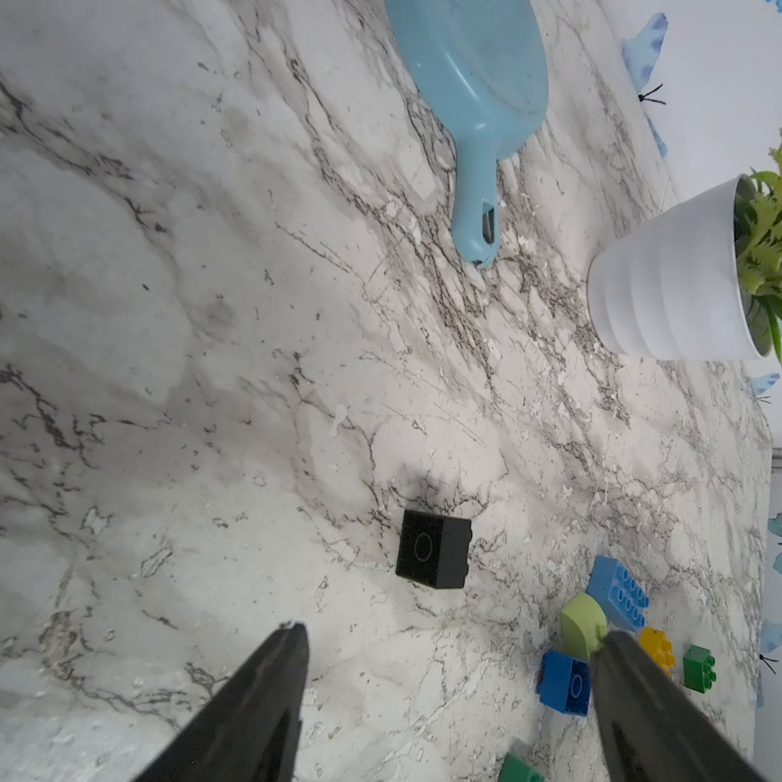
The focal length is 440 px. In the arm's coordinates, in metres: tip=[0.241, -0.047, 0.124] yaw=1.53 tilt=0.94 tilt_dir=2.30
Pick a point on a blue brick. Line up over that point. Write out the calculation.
Blue brick: at (616, 590)
Where the gripper would land: (242, 559)
Error right in the image ≈ 0.278 m
Error up in the image ≈ -0.060 m
Image right, in the arm's axes = (cos(yaw), sin(yaw)) = (cos(1.53), sin(1.53)) = (0.041, 0.999)
Image up, in the arm's axes = (-sin(yaw), cos(yaw)) = (-0.999, 0.041)
Move = error right × image right + error up × image up = 0.278 × (0.041, 0.999) + (-0.060) × (-0.999, 0.041) = (0.071, 0.275) m
Target = tip + move = (0.241, -0.047) + (0.071, 0.275) = (0.312, 0.228) m
Length of the move = √(0.071² + 0.275²) = 0.284 m
Lined up already (within 0.02 m)? 0.284 ≥ 0.02, so no
